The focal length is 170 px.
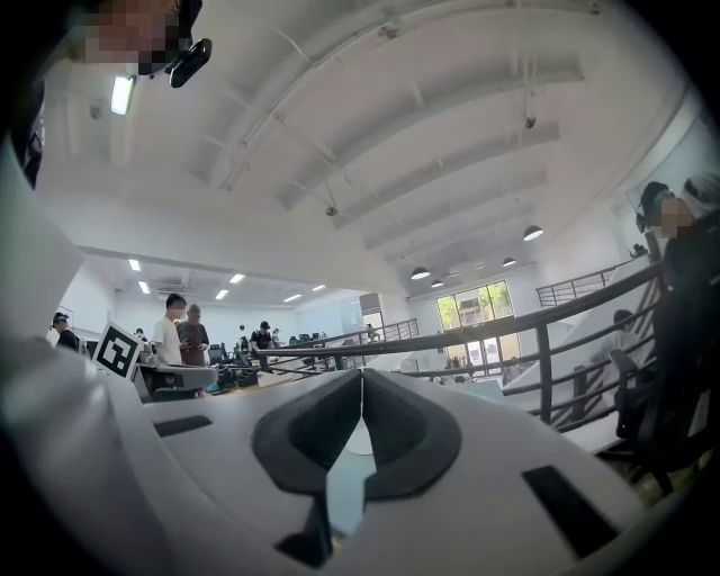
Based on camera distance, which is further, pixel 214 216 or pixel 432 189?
pixel 432 189

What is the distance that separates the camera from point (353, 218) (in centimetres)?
403.0

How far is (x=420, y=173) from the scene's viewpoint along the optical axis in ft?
10.184

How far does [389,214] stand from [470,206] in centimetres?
226.7

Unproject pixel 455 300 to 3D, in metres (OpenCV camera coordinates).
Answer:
(3.662, 0.543, 6.181)

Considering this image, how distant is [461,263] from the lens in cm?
620.5

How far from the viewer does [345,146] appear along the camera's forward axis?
224.3cm

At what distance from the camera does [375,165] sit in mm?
2793

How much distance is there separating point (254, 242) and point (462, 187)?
4664 millimetres

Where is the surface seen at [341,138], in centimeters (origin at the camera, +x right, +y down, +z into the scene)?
(-30.9, -226.2, 210.2)

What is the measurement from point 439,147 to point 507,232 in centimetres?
453.7

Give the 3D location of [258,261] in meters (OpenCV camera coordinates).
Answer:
(-1.672, -0.413, 2.488)

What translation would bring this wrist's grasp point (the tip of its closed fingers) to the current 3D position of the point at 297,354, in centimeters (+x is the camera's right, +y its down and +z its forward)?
(-67.6, 67.1, 157.4)

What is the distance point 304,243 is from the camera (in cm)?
342.7

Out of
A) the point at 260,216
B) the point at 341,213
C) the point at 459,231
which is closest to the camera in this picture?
the point at 260,216

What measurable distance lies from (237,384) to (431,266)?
23.935 ft

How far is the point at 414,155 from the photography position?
104.10 inches

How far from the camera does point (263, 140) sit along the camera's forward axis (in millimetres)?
1613

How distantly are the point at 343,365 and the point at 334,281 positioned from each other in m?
2.807

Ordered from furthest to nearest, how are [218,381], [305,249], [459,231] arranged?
[459,231] > [305,249] > [218,381]

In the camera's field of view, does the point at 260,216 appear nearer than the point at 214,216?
No

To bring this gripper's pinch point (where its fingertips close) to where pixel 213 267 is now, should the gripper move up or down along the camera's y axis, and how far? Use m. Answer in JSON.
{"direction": "up", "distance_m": 0.327}

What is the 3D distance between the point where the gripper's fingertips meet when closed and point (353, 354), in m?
1.290

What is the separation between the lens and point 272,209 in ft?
9.479

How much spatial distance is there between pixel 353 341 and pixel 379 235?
3.330 m

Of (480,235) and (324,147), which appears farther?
(480,235)

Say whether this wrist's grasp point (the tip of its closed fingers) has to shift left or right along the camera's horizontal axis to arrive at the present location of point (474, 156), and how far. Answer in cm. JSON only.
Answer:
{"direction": "right", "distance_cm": 226.2}
